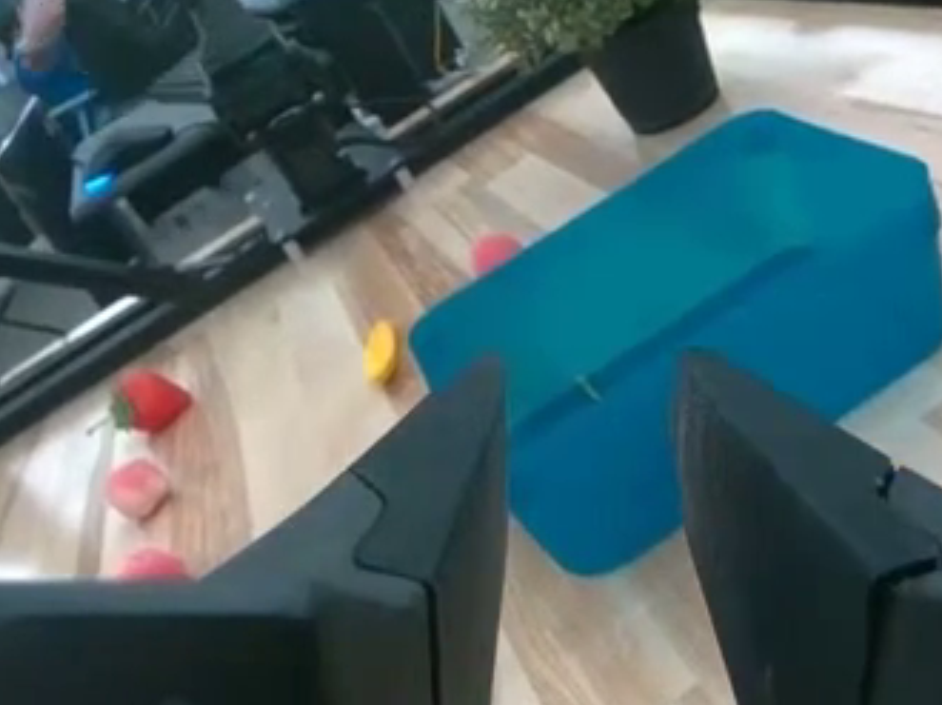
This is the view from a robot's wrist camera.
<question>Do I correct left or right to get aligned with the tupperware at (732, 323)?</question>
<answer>Right</answer>
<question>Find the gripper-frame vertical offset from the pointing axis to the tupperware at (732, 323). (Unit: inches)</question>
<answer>3.1in down</answer>
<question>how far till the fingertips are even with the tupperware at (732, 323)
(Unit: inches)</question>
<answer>Approximately 6.8in</answer>
